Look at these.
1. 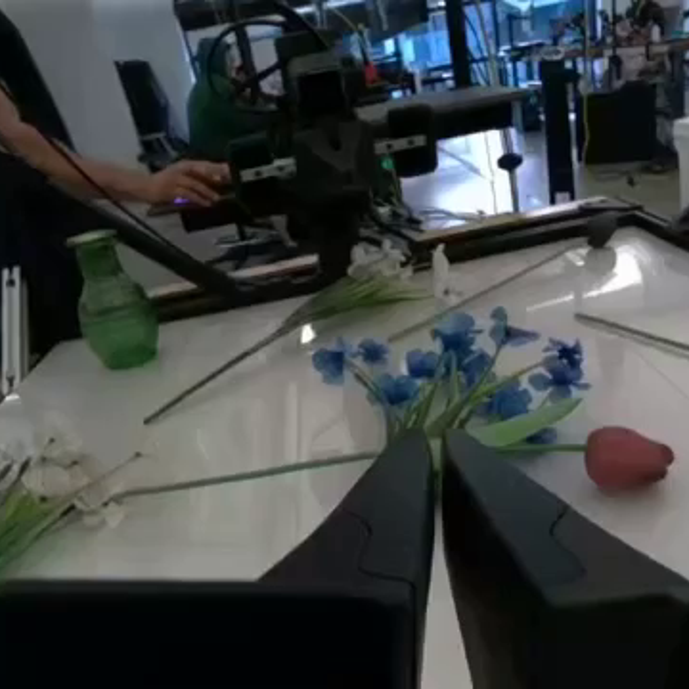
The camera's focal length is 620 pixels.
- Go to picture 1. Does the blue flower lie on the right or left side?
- right
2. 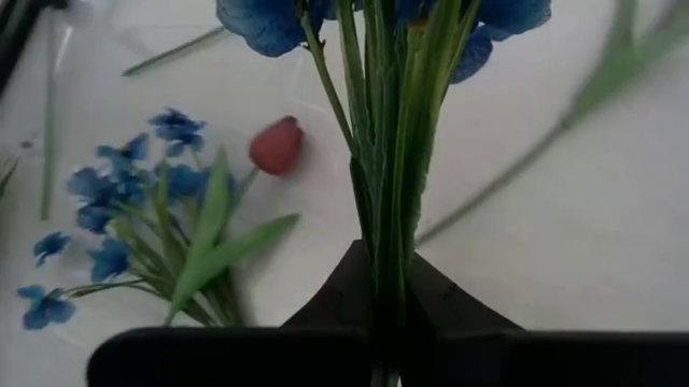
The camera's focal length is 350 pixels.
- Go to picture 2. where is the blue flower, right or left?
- left
